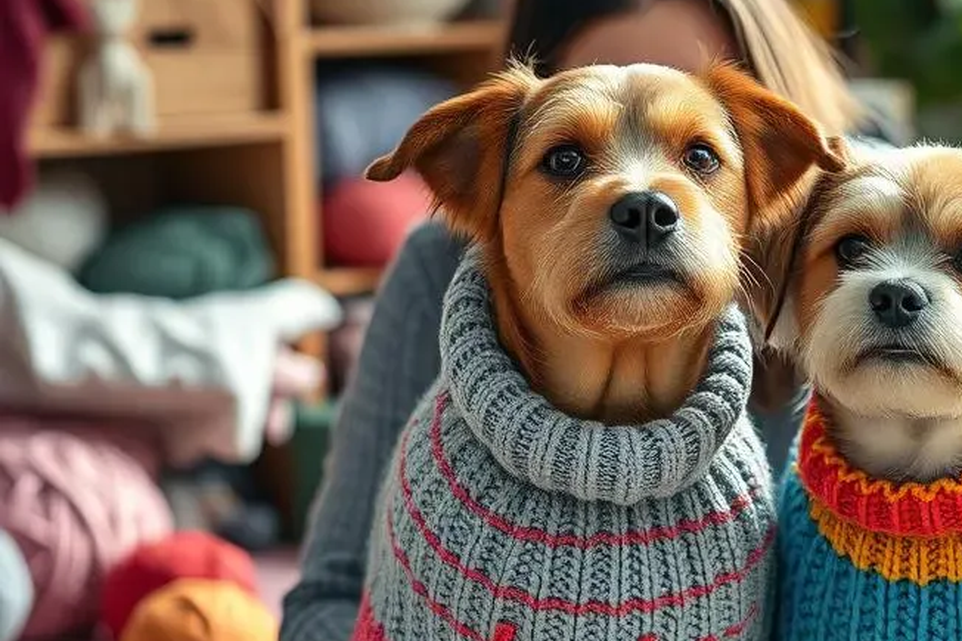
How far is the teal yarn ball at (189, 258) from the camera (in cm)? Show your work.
Edges: (79, 271), (270, 244)
Real span ≈ 30.5 cm
Span in the image = √((270 − 79)² + (271 − 244)²) = 193 px
Focal length ≈ 2330 px
Depth = focal length × real span / span in the image = 2330 × 30.5 / 193 = 368.2 cm
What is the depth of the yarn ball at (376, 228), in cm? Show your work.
Edges: (322, 209), (430, 209)
Real span ≈ 18.3 cm
Span in the image = 430 − 322 = 108 px
Depth = focal length × real span / span in the image = 2330 × 18.3 / 108 = 394.8 cm
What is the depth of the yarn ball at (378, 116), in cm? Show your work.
Edges: (316, 91), (457, 91)
Real span ≈ 23.9 cm
Span in the image = 457 − 316 = 141 px
Depth = focal length × real span / span in the image = 2330 × 23.9 / 141 = 394.9 cm
